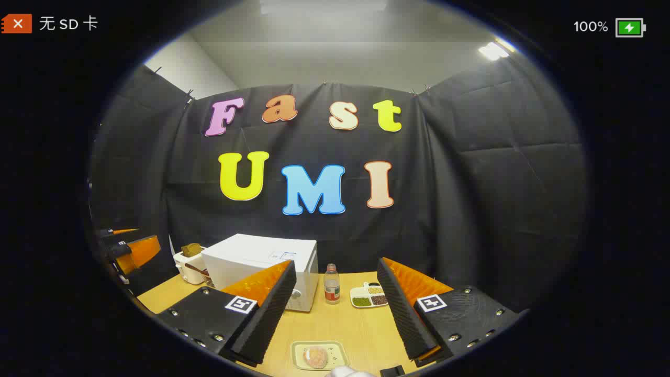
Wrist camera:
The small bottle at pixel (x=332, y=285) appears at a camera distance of 515 millimeters.
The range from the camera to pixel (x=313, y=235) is 892 millimeters.
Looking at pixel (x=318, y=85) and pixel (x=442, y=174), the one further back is pixel (x=318, y=85).
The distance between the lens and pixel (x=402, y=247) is 934 millimeters.
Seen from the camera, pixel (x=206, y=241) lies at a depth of 785 millimeters.
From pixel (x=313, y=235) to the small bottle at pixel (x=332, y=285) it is 408 millimeters.
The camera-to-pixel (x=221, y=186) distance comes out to 824 millimeters.
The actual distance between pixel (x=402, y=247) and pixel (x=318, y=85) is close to 1324 millimeters.
